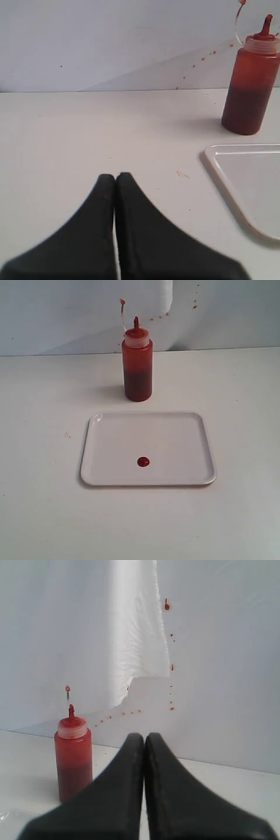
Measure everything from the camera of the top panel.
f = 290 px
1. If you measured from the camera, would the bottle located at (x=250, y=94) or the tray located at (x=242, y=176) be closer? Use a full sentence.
Of the bottle located at (x=250, y=94) and the tray located at (x=242, y=176), the camera is closer to the tray.
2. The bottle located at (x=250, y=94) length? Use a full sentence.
Based on the photo, the length of the bottle located at (x=250, y=94) is estimated at 20.3 cm.
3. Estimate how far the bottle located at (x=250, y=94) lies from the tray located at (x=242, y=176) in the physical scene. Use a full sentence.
The real-world distance between the tray located at (x=242, y=176) and the bottle located at (x=250, y=94) is approximately 15.5 cm.
